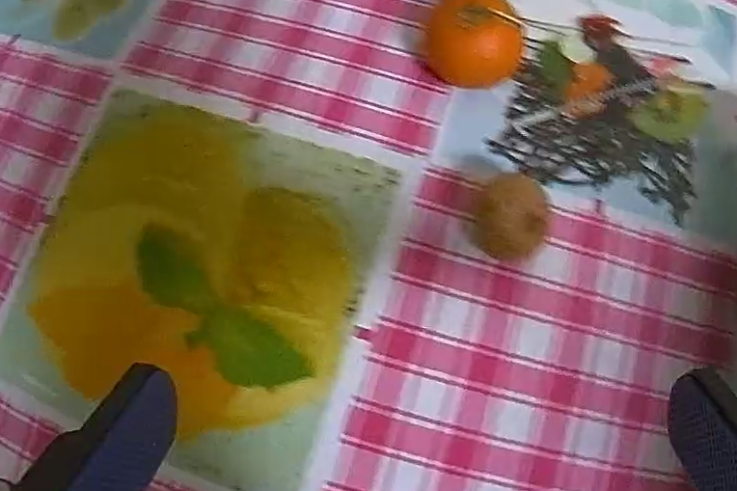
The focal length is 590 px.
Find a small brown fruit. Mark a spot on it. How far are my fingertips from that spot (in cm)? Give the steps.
Where the fingertips would meet: at (415, 348), depth ≈ 13.1 cm
Small brown fruit: at (511, 214), depth ≈ 17.4 cm
Forward = object depth − fingertip depth = 17.4 − 13.1 = 4.3 cm
Right of the fingertips ≈ 2.8 cm
Down from the fingertips ≈ -2.9 cm
Distance = √(forward² + right² + down²) = √(4.3² + 2.8² + (-2.9)²) = 5.9 cm
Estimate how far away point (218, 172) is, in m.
0.193
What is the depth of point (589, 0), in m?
0.237
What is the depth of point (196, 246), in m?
0.182
